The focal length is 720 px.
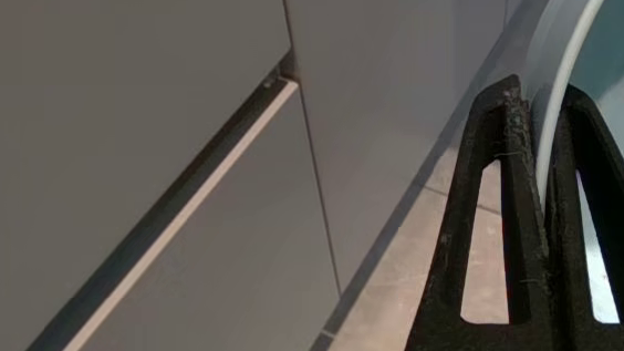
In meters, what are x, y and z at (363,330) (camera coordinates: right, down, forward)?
(0.060, 0.179, 0.846)

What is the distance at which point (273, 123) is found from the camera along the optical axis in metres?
0.52

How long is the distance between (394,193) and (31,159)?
511mm

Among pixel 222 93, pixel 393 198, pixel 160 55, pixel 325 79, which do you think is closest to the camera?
pixel 160 55

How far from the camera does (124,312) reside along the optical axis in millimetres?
437

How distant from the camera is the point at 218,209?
48.7 cm

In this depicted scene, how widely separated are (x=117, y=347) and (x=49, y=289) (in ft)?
0.25

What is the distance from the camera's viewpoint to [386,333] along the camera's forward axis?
33.00 inches

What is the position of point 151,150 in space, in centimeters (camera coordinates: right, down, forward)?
(-8.4, -1.4, 41.2)

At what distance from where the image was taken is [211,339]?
1.786 feet

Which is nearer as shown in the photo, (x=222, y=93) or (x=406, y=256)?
(x=222, y=93)

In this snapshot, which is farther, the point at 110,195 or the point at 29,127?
the point at 110,195

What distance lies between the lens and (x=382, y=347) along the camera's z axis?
2.714 feet

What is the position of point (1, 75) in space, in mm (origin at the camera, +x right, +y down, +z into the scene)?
(-123, -41, 320)

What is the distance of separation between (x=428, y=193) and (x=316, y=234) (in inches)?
13.76

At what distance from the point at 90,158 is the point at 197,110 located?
0.248 feet

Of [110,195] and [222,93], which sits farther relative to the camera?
[222,93]

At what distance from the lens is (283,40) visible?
1.612ft

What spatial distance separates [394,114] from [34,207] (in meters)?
0.43

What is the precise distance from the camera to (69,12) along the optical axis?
0.34 m

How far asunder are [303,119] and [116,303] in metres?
0.20

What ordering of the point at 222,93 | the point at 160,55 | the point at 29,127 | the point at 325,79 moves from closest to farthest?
the point at 29,127 < the point at 160,55 < the point at 222,93 < the point at 325,79

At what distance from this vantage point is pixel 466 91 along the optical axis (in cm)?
101.5
